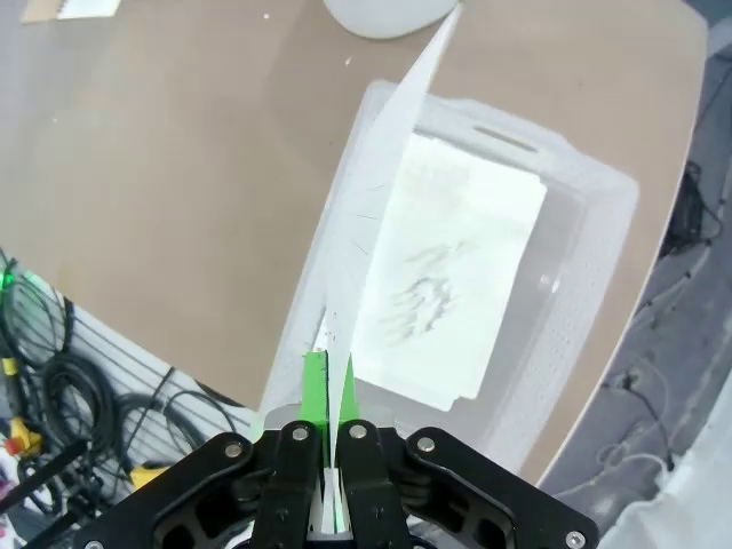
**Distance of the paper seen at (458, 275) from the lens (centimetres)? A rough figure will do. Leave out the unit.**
36

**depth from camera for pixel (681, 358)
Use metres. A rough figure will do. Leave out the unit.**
1.12

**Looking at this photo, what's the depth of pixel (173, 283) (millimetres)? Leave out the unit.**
407

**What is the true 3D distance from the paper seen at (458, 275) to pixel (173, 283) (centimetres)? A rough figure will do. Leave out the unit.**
29

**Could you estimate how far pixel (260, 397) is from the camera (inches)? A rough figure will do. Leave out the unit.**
16

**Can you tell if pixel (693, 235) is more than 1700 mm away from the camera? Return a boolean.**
False

